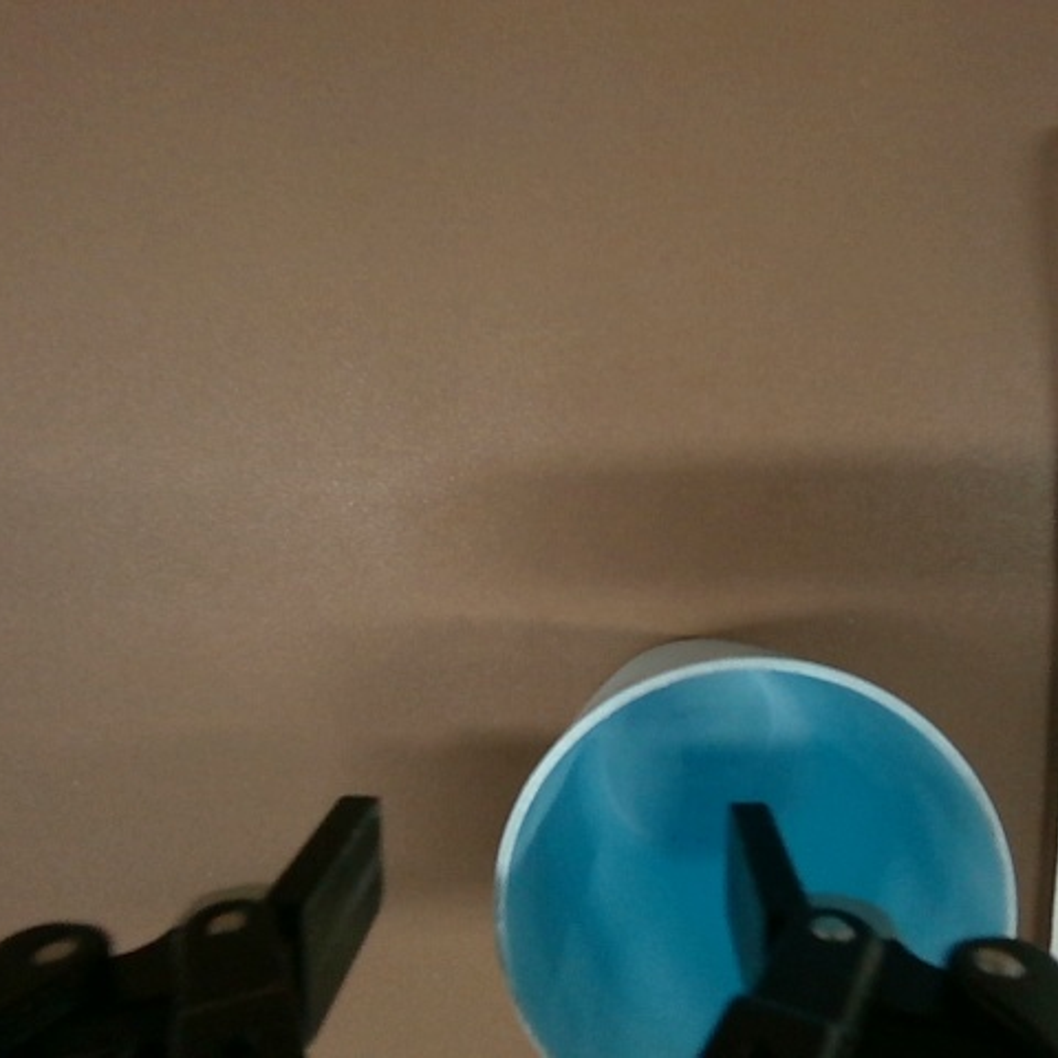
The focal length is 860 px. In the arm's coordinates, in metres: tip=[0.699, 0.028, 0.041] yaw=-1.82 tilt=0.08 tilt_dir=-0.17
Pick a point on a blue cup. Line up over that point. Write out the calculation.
Blue cup: pixel (611, 860)
Going straight down, the gripper lands at: (552, 861)
Gap right in the image: about 0.011 m
Gap up in the image: about -0.011 m
Image right, in the arm's axes = (cos(yaw), sin(yaw)) = (cos(-1.82), sin(-1.82)) = (-0.247, -0.969)
Image up, in the arm's axes = (-sin(yaw), cos(yaw)) = (0.969, -0.247)
Move = gap right * image right + gap up * image up = 0.011 * (-0.247, -0.969) + (-0.011) * (0.969, -0.247) = (-0.013, -0.008) m
Goal = tip + move = (0.699, 0.028) + (-0.013, -0.008) = (0.686, 0.020) m
Distance to move = sqrt((-0.013)^2 + (-0.008)^2) = 0.015 m
Lined up before moving (within 0.02 m)? 0.015 < 0.02, so yes
